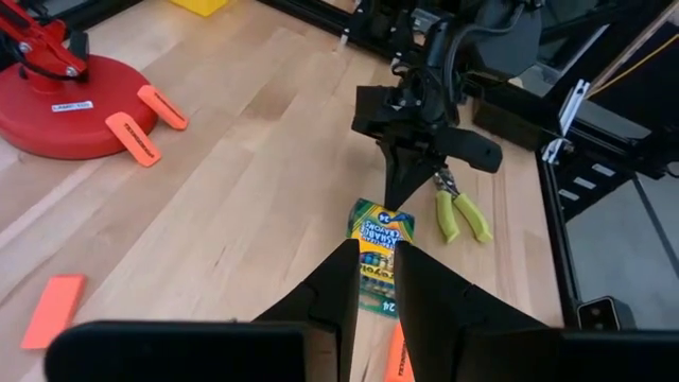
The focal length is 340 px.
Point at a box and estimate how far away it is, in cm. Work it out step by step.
Position in the image: (380, 227)
Opposite edges: (363, 308), (385, 209)
Size in pixels = sqrt((385 - 363)^2 + (308 - 209)^2) = 101 px
Actual size: about 11.3 cm
Distance from the camera = focal length * actual size / size in pixels = 340 * 11.3 / 101 = 38.0 cm
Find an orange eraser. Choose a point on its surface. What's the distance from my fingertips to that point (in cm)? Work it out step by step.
Where the fingertips would meet: at (374, 254), depth: about 11.0 cm
Orange eraser: at (55, 311), depth: about 25.6 cm
Forward = object depth - fingertip depth = 25.6 - 11.0 = 14.6 cm
Right of the fingertips: about -22.6 cm
Down from the fingertips: about 6.9 cm
Distance = sqrt(forward^2 + right^2 + down^2) = sqrt(14.6^2 + (-22.6)^2 + 6.9^2) = 27.8 cm
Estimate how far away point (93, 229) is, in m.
0.311
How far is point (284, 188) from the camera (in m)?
0.405
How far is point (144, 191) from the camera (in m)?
0.348
